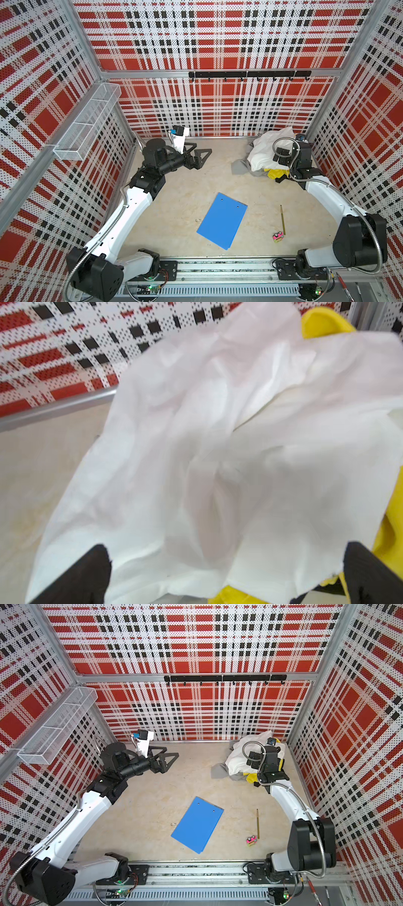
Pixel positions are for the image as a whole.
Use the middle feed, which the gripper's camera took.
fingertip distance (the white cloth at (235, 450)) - 8.8 cm
